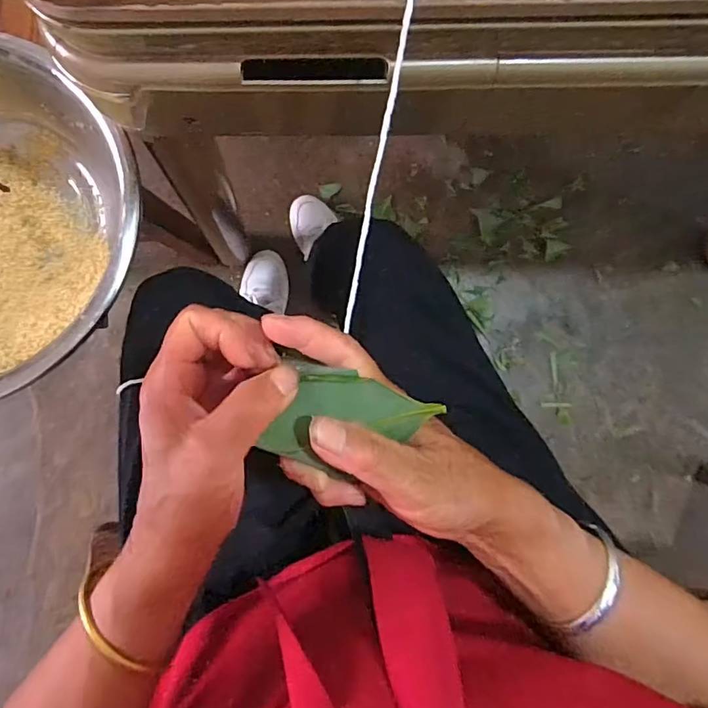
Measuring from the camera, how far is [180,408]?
0.248m

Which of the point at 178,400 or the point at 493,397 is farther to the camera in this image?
the point at 493,397

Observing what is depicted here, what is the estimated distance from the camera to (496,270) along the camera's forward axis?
1033 mm

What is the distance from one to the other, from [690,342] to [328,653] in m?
0.998

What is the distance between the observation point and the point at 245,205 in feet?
3.243

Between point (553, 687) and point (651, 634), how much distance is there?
0.081m

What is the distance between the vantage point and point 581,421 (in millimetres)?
1045

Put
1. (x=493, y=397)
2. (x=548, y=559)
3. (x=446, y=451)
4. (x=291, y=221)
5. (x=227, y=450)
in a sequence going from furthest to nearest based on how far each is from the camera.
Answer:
(x=291, y=221), (x=493, y=397), (x=548, y=559), (x=446, y=451), (x=227, y=450)

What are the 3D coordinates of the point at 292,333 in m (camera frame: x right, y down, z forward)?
(-0.031, -0.013, 0.246)

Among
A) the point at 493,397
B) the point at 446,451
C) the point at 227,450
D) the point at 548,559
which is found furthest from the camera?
the point at 493,397

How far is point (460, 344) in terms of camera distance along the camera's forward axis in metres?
0.510

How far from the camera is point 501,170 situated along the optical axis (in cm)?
104.5

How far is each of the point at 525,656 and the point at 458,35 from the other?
0.318 meters

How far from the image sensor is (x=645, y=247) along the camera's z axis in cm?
105.4

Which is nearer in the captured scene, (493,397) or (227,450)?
(227,450)

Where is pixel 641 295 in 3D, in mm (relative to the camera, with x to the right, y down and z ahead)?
(526, -129, 1061)

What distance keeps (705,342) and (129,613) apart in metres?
1.106

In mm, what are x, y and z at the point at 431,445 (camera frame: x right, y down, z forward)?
(34, 39, 268)

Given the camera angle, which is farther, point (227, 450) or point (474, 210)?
point (474, 210)

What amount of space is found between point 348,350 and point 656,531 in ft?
3.307

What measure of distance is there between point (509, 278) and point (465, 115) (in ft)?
1.095

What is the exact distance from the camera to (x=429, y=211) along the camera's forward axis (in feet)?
3.375

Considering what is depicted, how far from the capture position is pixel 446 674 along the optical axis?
263 mm
